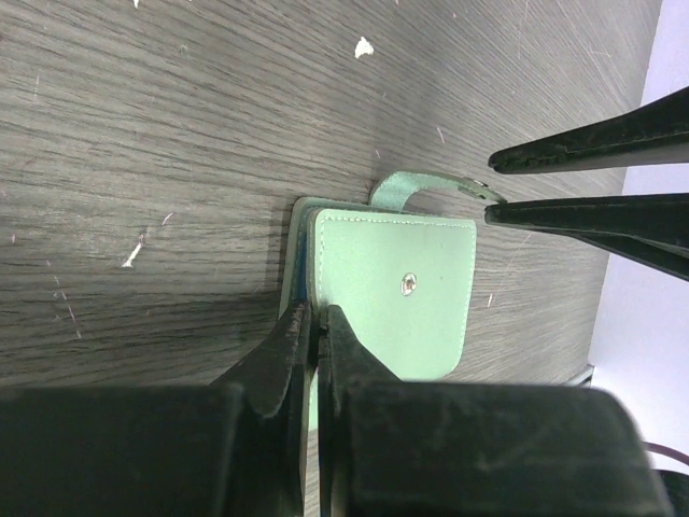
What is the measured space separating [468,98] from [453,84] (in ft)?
0.054

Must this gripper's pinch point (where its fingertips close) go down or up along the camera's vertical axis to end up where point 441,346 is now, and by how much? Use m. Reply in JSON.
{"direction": "down", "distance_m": 0.019}

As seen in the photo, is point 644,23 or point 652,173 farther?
point 652,173

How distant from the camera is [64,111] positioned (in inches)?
3.61

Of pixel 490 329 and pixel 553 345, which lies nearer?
pixel 490 329

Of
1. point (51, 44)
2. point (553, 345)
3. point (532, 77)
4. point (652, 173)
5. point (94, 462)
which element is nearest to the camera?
point (94, 462)

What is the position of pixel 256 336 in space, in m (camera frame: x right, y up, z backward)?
(-0.028, -0.024, -0.144)

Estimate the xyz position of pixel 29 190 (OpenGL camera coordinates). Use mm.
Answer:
(-63, 14, -89)

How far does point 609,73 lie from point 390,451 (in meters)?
0.479

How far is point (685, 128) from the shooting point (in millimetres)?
117

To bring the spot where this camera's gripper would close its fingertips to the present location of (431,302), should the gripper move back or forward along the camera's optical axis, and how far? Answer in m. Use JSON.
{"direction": "forward", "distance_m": 0.043}

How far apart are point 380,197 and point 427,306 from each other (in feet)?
0.159

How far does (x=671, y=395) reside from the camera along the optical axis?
0.559 metres

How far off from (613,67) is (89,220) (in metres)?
0.462

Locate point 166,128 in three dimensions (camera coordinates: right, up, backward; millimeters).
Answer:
(-43, 31, -110)

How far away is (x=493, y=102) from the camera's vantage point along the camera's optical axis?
0.809 ft

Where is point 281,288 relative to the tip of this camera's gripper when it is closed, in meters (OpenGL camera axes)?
(-0.009, 0.009, 0.000)

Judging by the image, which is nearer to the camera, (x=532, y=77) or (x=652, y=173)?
(x=532, y=77)

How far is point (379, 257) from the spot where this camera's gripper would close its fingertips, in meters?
0.033

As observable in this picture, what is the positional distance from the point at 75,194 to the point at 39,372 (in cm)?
3.9

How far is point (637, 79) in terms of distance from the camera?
513mm

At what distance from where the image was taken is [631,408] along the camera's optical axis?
1.923 ft

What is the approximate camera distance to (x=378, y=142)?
0.176 m

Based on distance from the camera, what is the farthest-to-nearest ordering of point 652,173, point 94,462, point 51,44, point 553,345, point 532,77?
point 652,173, point 553,345, point 532,77, point 51,44, point 94,462

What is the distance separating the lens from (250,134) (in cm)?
12.9

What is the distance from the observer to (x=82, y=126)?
9.5 centimetres

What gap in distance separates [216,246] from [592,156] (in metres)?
0.106
